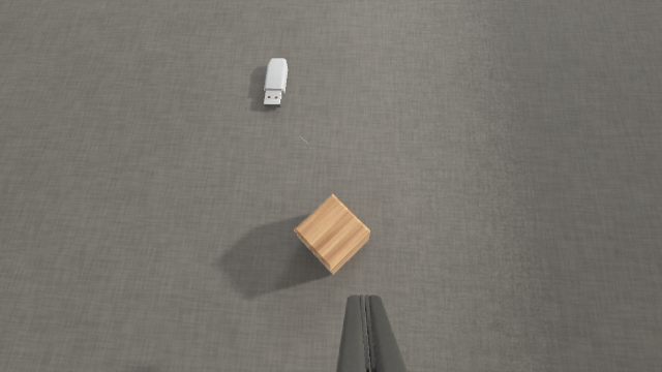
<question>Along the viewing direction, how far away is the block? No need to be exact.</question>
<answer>0.19 m.</answer>
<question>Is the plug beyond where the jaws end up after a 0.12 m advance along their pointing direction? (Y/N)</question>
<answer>Y.</answer>
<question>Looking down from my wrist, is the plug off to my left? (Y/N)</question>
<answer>Y.</answer>
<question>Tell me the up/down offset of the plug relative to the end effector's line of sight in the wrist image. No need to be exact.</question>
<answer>Up by 0.06 m.</answer>
